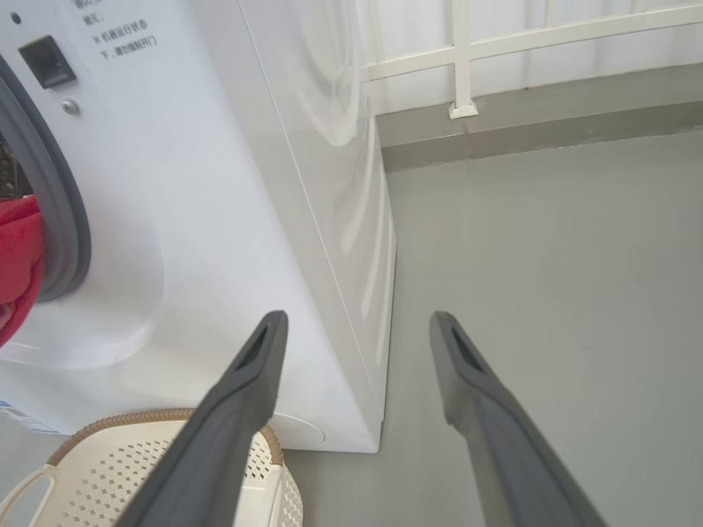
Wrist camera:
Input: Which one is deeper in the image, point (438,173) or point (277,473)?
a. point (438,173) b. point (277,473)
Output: a. point (438,173)
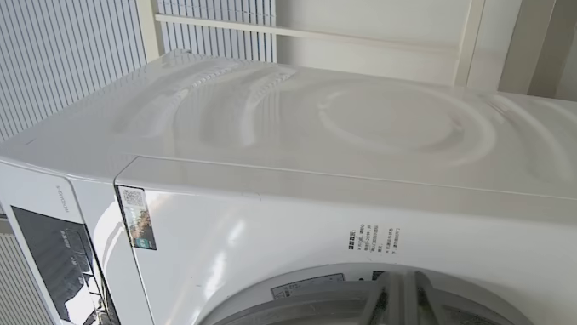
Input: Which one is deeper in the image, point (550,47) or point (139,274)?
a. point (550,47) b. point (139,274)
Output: a. point (550,47)
